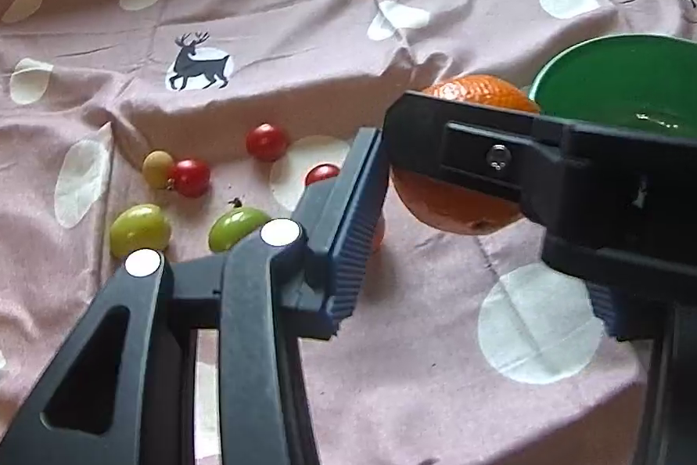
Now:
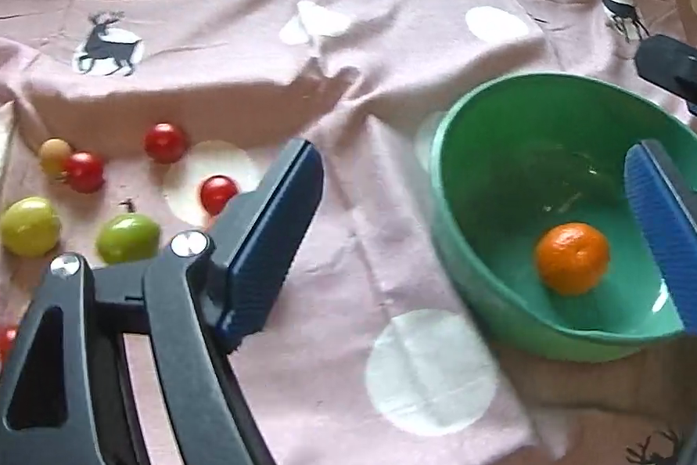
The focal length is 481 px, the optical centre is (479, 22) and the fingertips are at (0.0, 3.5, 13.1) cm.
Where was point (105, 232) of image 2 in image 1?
[215, 229]
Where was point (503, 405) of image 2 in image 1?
[611, 346]
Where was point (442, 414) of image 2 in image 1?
[553, 362]
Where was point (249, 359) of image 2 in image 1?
[360, 333]
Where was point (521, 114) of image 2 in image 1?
[603, 76]
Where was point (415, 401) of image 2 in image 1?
[526, 352]
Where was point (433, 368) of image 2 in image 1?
[542, 319]
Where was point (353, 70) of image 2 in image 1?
[441, 56]
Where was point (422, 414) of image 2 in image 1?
[534, 364]
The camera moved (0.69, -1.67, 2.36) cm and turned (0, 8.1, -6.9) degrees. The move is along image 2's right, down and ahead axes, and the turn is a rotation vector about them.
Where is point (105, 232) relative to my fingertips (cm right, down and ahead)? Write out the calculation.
Match in image 1: (215, 229)
Lens distortion: too large to triangulate
Estimated depth ≈ 18.6 cm
Right of the camera ≈ -20.8 cm
Down from the camera ≈ 11.6 cm
From the fingertips = (right, down, depth) - fingertips = (-20.8, 11.6, 18.6) - (0.0, 3.5, 13.1) = (-20.8, 8.1, 5.5) cm
Between the fingers? no
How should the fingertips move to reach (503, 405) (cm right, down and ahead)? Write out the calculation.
Match in image 1: (611, 346)
Lens distortion: too large to triangulate
Estimated depth ≈ 17.5 cm
Right of the camera ≈ 1.1 cm
Down from the camera ≈ 18.3 cm
From the fingertips = (right, down, depth) - fingertips = (1.1, 18.3, 17.5) - (0.0, 3.5, 13.1) = (1.1, 14.8, 4.4) cm
Between the fingers? no
